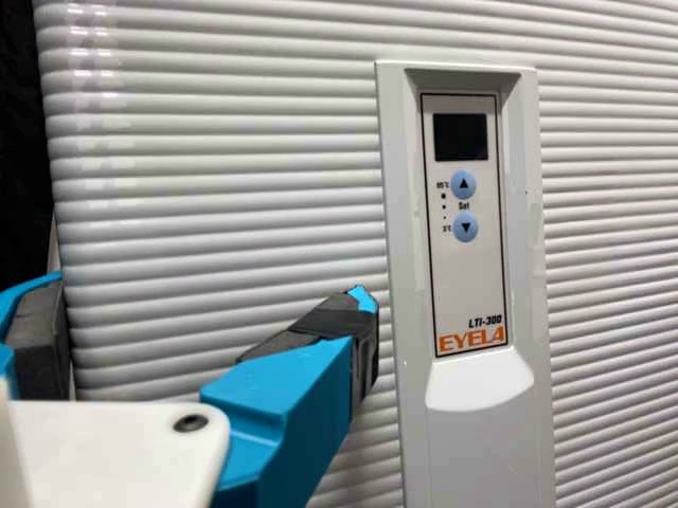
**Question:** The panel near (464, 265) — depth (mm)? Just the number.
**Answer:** 225

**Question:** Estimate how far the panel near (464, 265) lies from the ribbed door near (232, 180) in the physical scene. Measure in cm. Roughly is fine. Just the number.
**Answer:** 11

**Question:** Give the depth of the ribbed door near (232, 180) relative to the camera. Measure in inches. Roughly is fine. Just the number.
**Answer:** 7

